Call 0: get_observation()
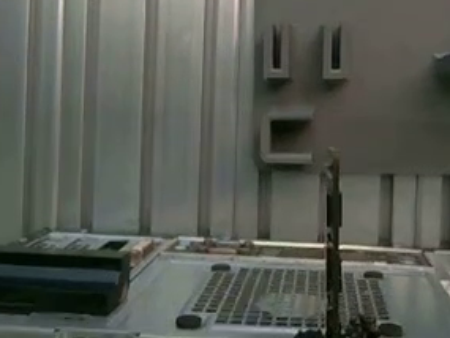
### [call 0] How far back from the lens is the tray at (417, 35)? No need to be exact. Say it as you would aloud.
thirty-eight centimetres

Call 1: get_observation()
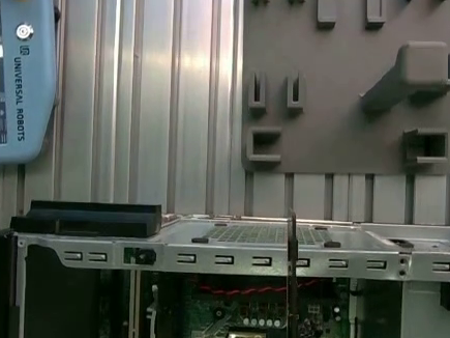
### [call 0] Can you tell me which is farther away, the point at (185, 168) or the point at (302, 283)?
the point at (185, 168)

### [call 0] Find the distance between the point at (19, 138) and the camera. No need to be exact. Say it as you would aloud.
forty-three centimetres

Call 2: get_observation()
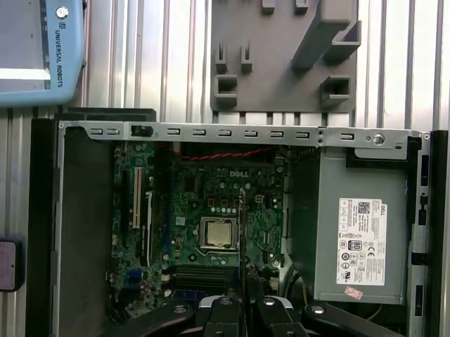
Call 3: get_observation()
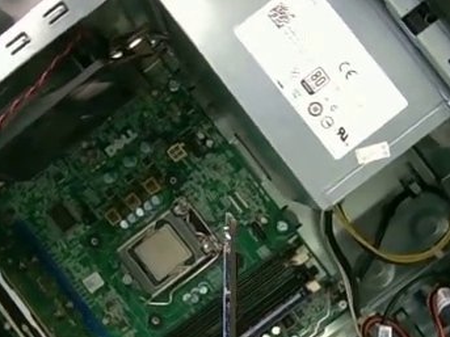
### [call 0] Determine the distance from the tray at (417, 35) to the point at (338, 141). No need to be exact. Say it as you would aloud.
eight centimetres

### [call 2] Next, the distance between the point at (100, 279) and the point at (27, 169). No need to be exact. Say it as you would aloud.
twenty centimetres

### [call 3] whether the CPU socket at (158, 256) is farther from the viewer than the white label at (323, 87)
yes

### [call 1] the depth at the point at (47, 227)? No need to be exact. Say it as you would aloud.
twenty-seven centimetres

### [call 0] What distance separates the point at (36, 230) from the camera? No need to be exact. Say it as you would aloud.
forty-three centimetres

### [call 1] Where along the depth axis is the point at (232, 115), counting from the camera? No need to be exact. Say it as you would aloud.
forty-one centimetres

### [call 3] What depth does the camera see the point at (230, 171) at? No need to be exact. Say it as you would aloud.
thirty-nine centimetres

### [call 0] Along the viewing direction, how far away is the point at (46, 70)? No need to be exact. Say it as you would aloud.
forty-two centimetres

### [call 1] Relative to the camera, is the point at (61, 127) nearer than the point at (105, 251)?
no

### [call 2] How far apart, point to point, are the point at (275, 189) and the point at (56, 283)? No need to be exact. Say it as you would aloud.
twenty-eight centimetres

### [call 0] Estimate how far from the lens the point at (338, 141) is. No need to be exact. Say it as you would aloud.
forty centimetres

